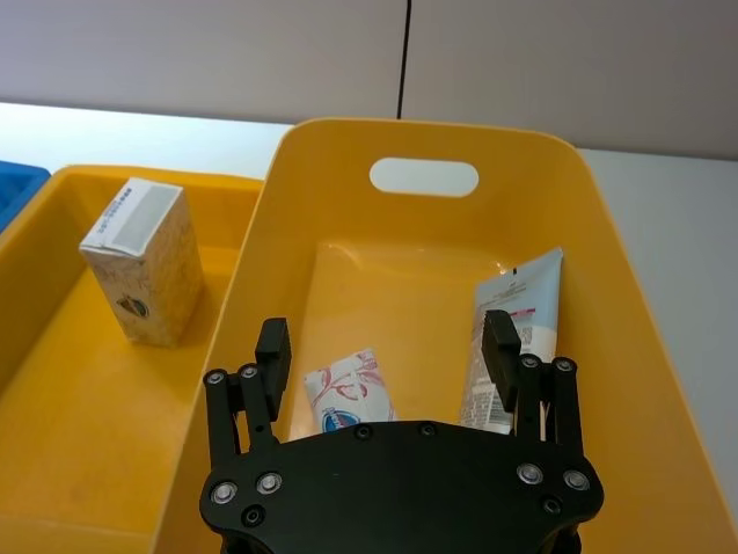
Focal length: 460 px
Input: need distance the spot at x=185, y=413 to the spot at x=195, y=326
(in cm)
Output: It comes to 6.6 centimetres.
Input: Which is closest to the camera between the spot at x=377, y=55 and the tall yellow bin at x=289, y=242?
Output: That would be the tall yellow bin at x=289, y=242.
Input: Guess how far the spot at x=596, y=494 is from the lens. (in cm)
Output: It's 10.3 centimetres away.
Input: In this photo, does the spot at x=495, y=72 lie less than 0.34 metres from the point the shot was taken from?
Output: Nope.
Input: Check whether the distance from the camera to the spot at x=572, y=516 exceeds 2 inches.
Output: Yep.
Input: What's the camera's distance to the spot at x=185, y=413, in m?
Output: The depth is 0.295 metres.
